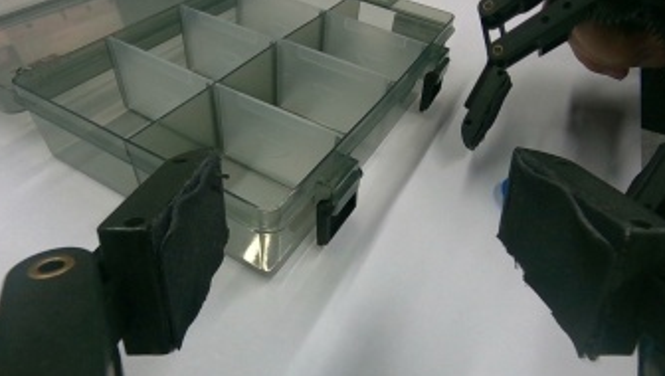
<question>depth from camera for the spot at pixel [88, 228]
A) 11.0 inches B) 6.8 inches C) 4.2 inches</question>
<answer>B)</answer>
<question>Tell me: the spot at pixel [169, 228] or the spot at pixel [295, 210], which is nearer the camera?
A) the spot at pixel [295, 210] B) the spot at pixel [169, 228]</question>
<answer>B)</answer>
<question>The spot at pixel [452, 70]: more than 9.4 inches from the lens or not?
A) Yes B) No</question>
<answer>A)</answer>
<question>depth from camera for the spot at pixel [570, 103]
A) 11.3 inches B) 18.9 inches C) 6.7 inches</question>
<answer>A)</answer>
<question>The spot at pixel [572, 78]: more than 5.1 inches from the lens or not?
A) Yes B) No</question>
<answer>A)</answer>
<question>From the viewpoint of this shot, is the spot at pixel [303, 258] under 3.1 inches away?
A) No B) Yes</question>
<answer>A)</answer>
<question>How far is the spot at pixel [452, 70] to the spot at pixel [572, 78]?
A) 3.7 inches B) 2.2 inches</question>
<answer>A)</answer>
